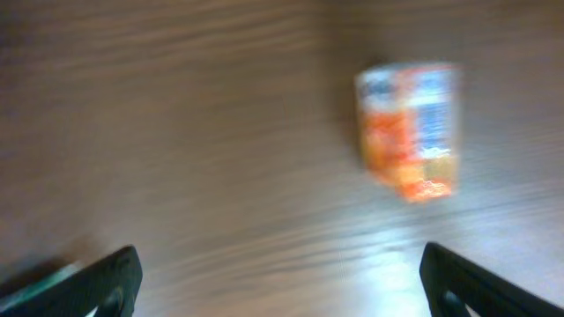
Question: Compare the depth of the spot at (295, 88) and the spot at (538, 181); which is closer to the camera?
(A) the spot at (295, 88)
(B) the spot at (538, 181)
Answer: A

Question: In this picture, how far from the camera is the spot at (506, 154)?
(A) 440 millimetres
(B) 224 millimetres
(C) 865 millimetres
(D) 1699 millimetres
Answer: B

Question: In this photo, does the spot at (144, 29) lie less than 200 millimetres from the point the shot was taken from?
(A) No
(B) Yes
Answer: B

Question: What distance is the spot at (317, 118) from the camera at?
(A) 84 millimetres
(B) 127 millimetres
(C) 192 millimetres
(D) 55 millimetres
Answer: C

